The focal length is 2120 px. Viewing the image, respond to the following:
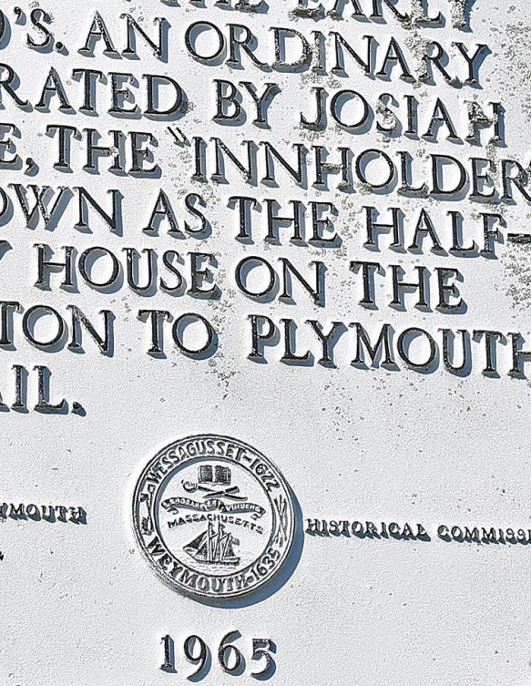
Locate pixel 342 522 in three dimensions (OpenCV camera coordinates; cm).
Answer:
(14, 32, 377)

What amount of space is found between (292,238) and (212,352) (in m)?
0.28

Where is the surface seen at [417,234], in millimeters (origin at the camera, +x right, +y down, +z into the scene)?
(286, -204, 3995)

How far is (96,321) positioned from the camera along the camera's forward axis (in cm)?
378

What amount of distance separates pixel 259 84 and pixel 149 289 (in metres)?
0.49

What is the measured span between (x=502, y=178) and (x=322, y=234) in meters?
0.40

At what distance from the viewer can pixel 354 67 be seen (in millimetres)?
4094

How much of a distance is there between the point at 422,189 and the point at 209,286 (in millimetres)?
475

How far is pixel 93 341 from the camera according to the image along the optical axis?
12.4ft

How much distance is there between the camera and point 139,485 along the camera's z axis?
3688mm

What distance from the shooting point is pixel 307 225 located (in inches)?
155

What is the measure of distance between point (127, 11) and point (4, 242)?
55 centimetres

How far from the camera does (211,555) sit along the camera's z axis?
366 centimetres

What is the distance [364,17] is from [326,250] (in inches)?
20.6

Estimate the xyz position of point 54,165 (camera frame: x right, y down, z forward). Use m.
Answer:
(-0.39, -0.32, 3.87)

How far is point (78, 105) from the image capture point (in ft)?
12.9

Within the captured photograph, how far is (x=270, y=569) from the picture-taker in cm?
368

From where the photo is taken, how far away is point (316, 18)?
13.6ft
